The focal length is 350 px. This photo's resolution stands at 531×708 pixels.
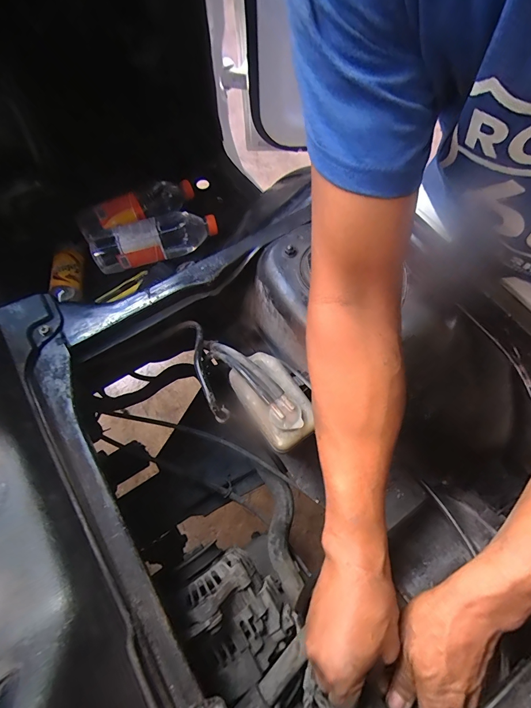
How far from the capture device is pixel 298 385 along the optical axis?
48.4 cm

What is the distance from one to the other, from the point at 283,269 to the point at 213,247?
0.330 metres

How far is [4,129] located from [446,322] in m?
0.775

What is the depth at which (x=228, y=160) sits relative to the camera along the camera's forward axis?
86.3 centimetres

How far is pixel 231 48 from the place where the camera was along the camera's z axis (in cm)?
77.8

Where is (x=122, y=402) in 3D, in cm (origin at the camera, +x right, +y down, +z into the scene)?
(-26.2, 8.9, 64.9)

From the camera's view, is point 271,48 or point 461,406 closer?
point 461,406

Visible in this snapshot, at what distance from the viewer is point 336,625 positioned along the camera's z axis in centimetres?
30.4

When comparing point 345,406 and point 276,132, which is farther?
point 276,132

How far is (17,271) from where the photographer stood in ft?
2.282

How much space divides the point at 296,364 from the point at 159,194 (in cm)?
50.7

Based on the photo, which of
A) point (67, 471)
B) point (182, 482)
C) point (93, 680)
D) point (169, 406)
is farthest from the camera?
point (169, 406)

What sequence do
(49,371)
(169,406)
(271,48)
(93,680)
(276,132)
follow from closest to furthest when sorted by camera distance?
(93,680)
(49,371)
(271,48)
(276,132)
(169,406)

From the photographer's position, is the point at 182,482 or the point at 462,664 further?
the point at 182,482

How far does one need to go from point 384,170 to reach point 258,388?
299 mm

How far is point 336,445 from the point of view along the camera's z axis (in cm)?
31.8

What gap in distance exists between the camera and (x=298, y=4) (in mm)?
195

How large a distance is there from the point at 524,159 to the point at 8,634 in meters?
0.458

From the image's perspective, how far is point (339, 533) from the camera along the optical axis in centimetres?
32.8

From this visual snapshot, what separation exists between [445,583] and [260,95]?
951 millimetres

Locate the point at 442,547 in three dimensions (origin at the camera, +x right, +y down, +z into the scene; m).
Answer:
(0.190, 0.208, 0.382)

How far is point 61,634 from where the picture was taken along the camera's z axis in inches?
9.56

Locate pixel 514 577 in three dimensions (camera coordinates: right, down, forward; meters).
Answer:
(0.197, 0.177, 0.281)
